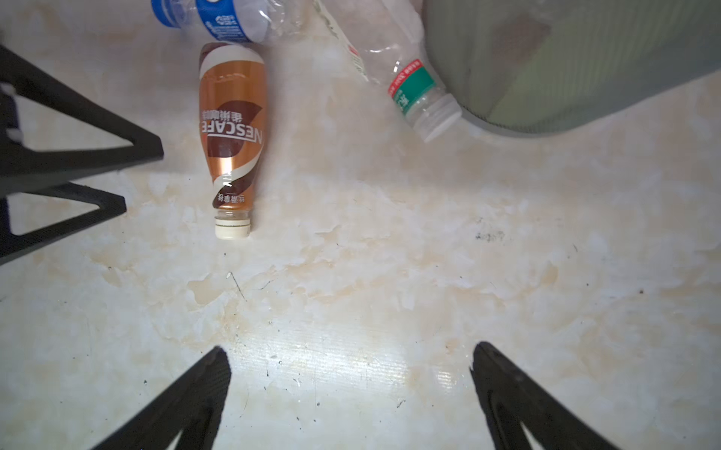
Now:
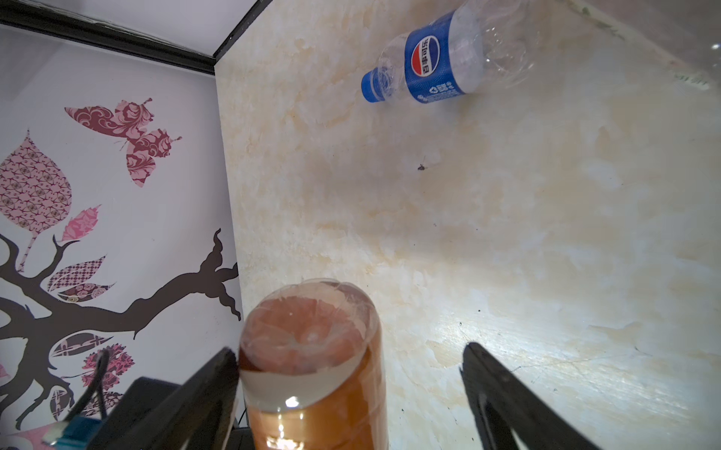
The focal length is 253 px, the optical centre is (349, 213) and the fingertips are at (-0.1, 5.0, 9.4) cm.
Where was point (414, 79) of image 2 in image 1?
[203, 4]
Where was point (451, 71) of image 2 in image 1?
[233, 6]
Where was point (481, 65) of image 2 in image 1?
[257, 15]
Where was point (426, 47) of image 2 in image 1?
out of view
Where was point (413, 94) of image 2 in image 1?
[203, 19]
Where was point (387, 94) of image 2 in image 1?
[182, 19]
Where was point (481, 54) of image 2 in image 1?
[257, 6]
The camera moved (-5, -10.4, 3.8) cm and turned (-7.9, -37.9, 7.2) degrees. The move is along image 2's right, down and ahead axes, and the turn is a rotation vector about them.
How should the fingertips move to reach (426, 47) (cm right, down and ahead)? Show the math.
In image 1: out of view, so can't triangulate
Depth ≈ 20.0 cm
Right of the camera ≈ 6.1 cm
Down from the camera ≈ -12.3 cm
Offset = (right, down, depth) − fingertips = (6.1, -12.3, 20.0) − (-0.1, 5.0, 9.4) = (6.2, -17.3, 10.6) cm
If I closed now, would that point be between the fingertips? no
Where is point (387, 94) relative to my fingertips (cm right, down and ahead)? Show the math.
In image 1: (182, 19)
Lens distortion: small
Without the rotation = (182, 19) rotated by (7.9, 37.9, -7.2) degrees = (341, 16)
Disparity in y = 16 − 94 = -78 px
Pixels from centre = 16 − 213 = -197 px
Depth = (focal length × move down − pixels from centre × move ahead) / disparity = (253 × (-10.4) − (-197) × 3.8) / (-78) = (-2631.2 − (-748.6)) / (-78) = -1882.6 / (-78) = 24.1 cm
Right of the camera ≈ 3.6 cm
Down from the camera ≈ -10.7 cm
Offset = (right, down, depth) − fingertips = (3.6, -10.7, 24.1) − (-0.1, 5.0, 9.4) = (3.7, -15.7, 14.7) cm
If I closed now, would that point be between the fingertips? no
